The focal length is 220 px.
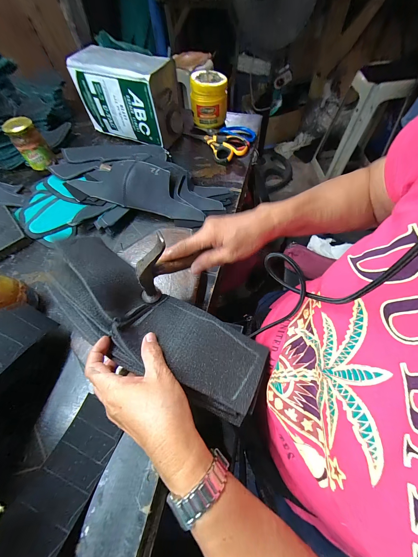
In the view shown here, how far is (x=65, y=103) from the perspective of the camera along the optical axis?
0.662 meters

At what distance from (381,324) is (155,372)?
0.195 metres

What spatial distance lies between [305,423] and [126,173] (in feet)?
1.616

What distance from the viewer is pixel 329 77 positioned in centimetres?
130.4

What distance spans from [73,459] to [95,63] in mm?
728

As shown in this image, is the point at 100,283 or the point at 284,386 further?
the point at 100,283

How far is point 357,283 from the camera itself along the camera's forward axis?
187 millimetres

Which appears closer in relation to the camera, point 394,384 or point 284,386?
point 394,384

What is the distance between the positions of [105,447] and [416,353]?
329 mm

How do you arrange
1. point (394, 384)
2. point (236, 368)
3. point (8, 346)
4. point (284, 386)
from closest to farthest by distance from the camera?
point (394, 384)
point (284, 386)
point (236, 368)
point (8, 346)

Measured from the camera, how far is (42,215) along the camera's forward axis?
47.3 centimetres

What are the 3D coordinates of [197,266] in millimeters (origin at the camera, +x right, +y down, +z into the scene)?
(-16, -16, 307)

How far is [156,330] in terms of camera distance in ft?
0.941

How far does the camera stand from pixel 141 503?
0.801 ft

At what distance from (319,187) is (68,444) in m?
0.470

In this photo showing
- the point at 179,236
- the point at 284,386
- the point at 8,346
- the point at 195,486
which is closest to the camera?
the point at 195,486

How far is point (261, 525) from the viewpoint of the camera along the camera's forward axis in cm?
17.9

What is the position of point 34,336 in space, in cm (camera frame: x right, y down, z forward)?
(-23.2, 7.7, 29.9)

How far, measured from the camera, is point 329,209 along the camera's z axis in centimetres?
30.6

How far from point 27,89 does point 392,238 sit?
0.998 meters

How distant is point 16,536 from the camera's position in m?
0.218

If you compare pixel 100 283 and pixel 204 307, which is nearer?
pixel 100 283

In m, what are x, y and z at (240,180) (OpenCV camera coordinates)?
(0.071, -0.218, 0.501)
